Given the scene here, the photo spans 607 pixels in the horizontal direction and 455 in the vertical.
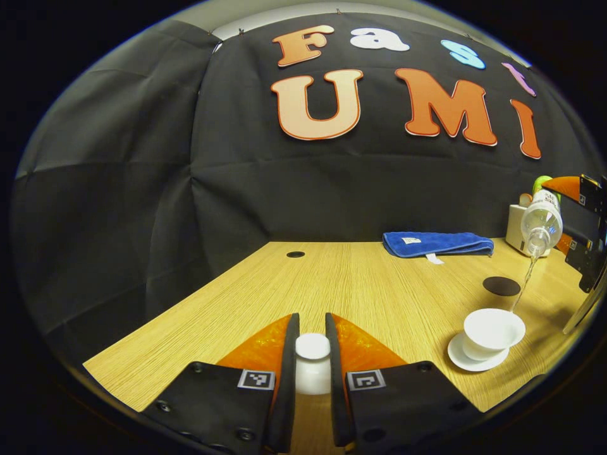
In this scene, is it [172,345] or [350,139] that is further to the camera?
[350,139]

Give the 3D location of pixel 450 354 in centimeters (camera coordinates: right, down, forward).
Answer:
(16.4, 16.2, 13.6)

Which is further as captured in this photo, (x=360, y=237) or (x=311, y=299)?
(x=360, y=237)

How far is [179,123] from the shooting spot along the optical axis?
50.1 centimetres

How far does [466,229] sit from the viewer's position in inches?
21.43

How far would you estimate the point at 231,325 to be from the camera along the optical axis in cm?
25.8

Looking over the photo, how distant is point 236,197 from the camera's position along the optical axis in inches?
27.00

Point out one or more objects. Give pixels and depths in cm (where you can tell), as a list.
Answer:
- open white teacup (492, 332)
- small white box (515, 230)
- folded blue cloth (436, 244): 51.9 cm
- wooden table (348, 285): 40.0 cm
- dark round coaster (501, 286)
- white teacup lid (313, 363): 8.8 cm

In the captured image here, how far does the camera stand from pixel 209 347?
19.8 cm

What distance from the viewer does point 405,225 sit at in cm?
62.0

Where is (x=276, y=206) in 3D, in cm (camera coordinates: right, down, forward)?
(-9.6, -8.3, 71.4)

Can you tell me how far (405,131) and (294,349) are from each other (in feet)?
2.204

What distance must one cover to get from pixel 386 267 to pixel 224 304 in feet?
1.268

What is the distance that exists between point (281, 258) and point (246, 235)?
21.5cm

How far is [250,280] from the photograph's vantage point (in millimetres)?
431

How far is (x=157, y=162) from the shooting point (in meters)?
0.452

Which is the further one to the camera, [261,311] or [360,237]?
[360,237]

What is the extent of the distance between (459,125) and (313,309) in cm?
72.6
